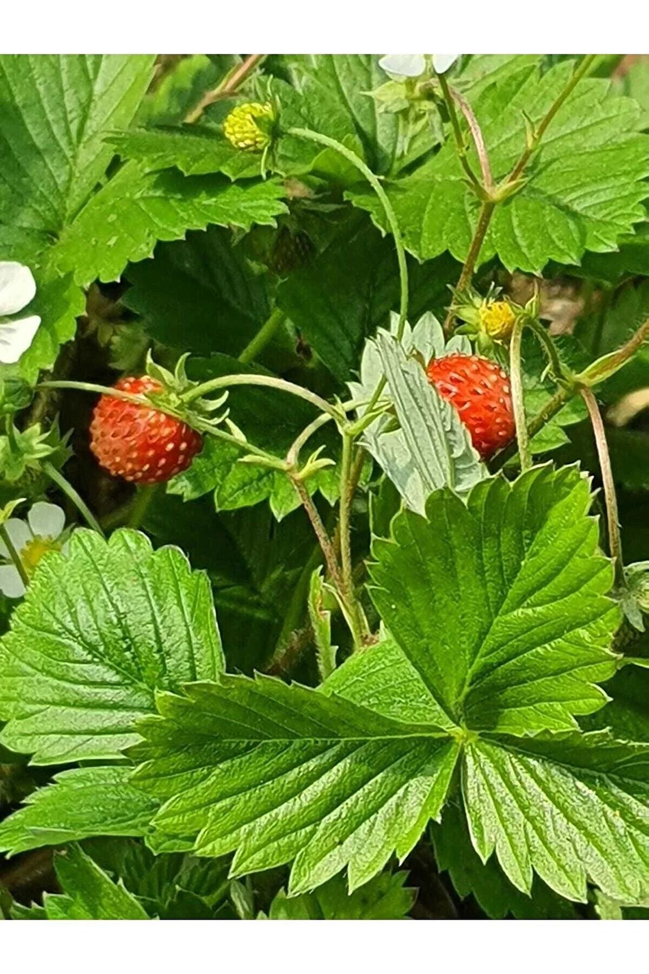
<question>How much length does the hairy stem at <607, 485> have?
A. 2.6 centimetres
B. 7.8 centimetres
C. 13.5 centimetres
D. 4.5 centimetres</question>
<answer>A</answer>
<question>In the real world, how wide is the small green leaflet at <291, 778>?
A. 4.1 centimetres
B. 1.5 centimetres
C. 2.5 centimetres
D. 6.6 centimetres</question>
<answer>C</answer>
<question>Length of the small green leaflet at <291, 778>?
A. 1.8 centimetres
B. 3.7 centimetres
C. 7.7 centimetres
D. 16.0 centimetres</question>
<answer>B</answer>
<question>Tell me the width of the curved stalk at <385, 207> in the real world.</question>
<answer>0.1 centimetres</answer>
